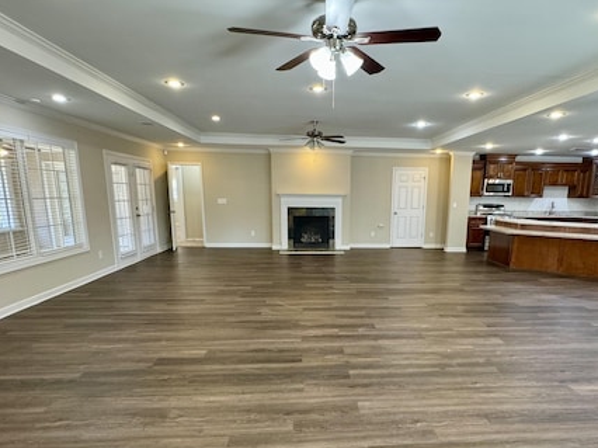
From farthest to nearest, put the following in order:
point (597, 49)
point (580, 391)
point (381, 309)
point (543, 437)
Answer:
point (381, 309)
point (597, 49)
point (580, 391)
point (543, 437)

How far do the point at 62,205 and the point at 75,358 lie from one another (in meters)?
3.11

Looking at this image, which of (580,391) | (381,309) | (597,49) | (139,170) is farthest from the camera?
(139,170)

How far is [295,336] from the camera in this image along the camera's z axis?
3.53m

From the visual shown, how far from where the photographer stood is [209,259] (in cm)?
776

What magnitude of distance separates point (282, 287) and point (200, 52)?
3193mm

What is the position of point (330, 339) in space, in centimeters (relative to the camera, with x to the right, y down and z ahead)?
(32, 114, 344)

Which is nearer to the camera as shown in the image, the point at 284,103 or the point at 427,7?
the point at 427,7

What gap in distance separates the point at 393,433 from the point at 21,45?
389 cm

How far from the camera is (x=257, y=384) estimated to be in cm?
264

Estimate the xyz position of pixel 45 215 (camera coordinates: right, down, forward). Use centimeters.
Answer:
(-330, -6, 521)

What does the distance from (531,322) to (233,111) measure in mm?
5007

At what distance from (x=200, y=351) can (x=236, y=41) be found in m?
2.67

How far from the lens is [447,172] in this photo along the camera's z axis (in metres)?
8.94

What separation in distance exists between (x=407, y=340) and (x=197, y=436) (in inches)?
82.6

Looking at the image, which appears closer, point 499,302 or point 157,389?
point 157,389

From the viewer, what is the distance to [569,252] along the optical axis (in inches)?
230

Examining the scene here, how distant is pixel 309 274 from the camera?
6.28 metres

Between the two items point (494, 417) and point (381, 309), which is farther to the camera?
point (381, 309)

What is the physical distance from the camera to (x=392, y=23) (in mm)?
2810

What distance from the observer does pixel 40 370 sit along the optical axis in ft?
9.83

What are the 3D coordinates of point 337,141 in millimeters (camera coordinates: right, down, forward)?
(770, -1502, 6941)

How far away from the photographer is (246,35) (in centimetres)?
312
